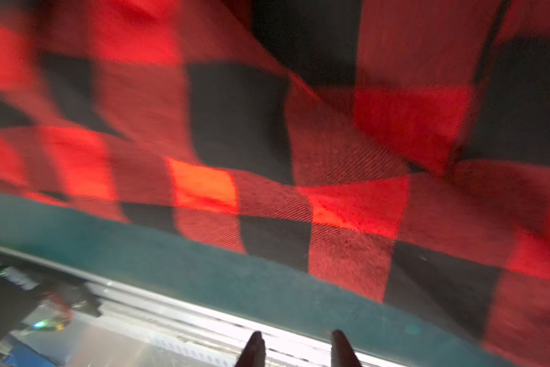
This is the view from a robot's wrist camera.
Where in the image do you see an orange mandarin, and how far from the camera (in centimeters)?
I can't spot any orange mandarin.
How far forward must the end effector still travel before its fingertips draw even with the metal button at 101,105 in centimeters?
This image doesn't seem to have a metal button in it.
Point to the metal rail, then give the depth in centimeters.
314,351, 23.4 cm
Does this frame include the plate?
No.
